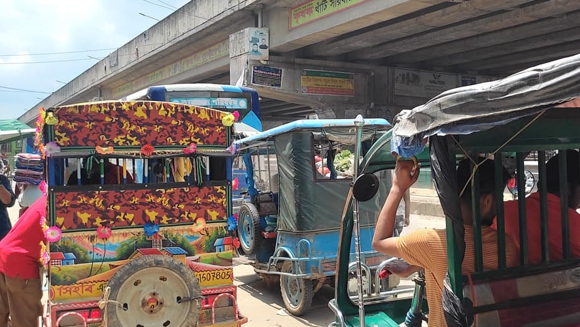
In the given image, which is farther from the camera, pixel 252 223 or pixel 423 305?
pixel 252 223

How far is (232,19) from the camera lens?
16.2 metres

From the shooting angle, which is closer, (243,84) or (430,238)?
(430,238)

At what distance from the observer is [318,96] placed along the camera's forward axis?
17.9 meters

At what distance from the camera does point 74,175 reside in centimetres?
424

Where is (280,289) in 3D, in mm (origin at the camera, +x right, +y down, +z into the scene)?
(-136, 1871, 7461)

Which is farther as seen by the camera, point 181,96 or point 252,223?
point 181,96

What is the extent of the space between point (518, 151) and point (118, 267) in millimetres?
2832

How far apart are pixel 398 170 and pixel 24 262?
309 cm

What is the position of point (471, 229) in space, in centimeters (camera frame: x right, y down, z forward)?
(94, 34, 260)

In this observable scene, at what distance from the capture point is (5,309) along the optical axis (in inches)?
169

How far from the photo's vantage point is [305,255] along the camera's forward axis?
6226mm

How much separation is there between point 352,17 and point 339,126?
289 inches

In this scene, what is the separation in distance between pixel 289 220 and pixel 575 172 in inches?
157

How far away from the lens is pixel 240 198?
10.4 m

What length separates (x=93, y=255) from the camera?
12.1 feet

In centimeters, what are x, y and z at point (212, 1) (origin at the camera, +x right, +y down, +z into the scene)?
(-249, -521, 1634)

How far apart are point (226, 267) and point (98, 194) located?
3.69ft

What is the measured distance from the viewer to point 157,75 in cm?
2454

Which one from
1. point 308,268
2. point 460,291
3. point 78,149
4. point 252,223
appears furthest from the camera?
point 252,223

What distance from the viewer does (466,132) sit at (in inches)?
84.2

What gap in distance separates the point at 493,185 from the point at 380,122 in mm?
3602

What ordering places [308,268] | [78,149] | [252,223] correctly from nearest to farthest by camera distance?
1. [78,149]
2. [308,268]
3. [252,223]
